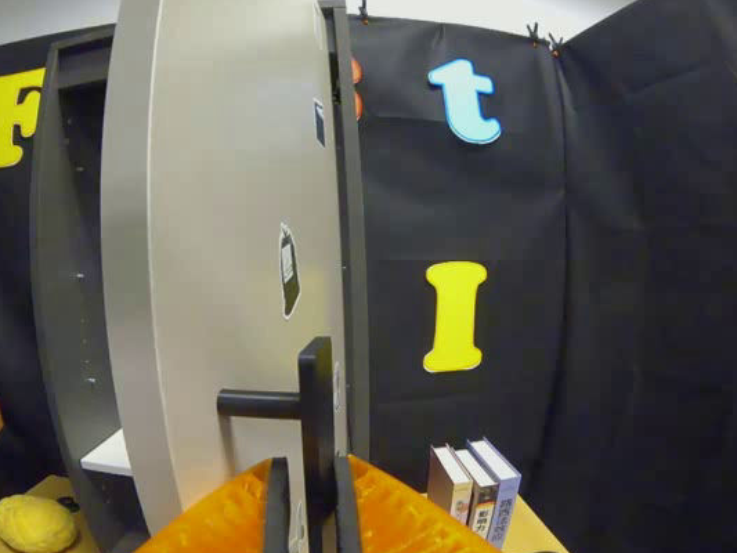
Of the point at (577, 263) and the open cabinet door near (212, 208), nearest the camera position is the open cabinet door near (212, 208).
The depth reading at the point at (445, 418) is 98.4 cm.
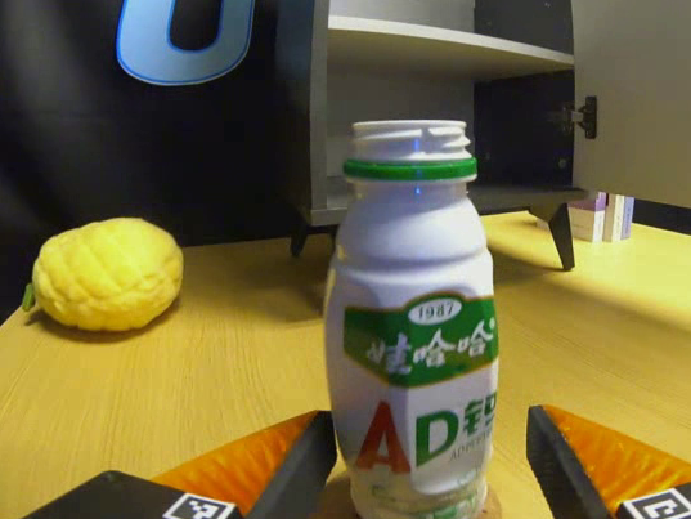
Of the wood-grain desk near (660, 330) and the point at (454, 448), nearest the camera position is the point at (454, 448).
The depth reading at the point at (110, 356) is 36.6 cm.
